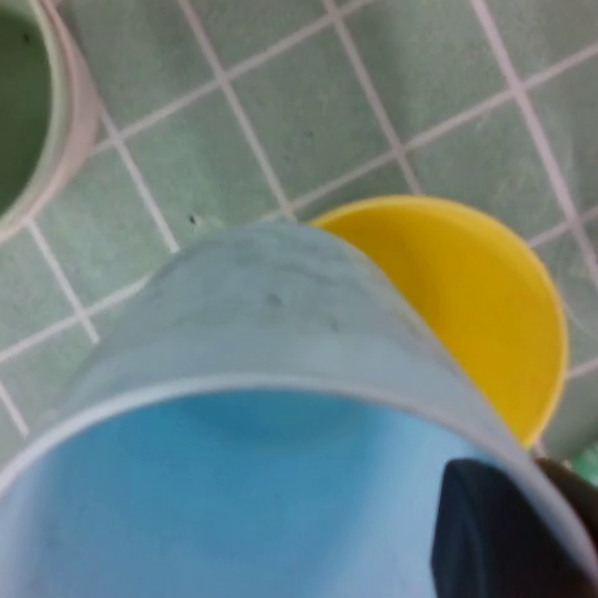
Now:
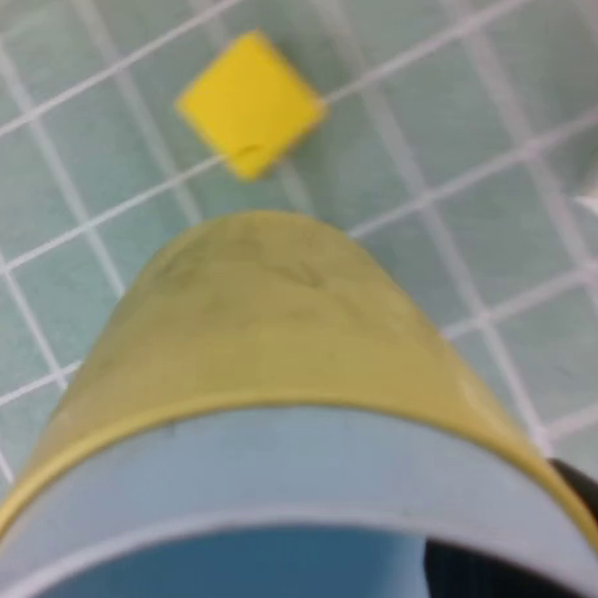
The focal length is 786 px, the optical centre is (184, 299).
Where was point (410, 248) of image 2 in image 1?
[135, 1]
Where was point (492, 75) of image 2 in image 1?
out of view
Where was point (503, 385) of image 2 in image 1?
[246, 155]
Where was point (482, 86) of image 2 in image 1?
out of view
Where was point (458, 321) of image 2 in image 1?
[194, 85]
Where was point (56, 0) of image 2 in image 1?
out of view
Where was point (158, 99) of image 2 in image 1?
out of view
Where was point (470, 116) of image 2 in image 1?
out of view
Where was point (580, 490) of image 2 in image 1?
on the gripper
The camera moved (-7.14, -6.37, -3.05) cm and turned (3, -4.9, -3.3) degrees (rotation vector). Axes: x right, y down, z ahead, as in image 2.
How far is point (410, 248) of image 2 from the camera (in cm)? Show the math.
Match in image 1: (135, 1)
Lens distortion: small
With the camera's turn undone = (135, 1) rotated by (-3, 4.9, 3.3) degrees = (218, 47)
Parallax in y = 47 - 248 = -201 px
Pixels from centre = 47 - 299 = -252 px
Depth = (focal length * move down - pixels from centre * move ahead) / parallax = (786 * (-6.37) - (-252) * (-3.05)) / (-201) = (-5006.82 - 768.6) / (-201) = -5775.42 / (-201) = 28.7 cm
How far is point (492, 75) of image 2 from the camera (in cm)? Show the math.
Match in image 1: out of view, so can't triangulate
Depth: about 27.8 cm
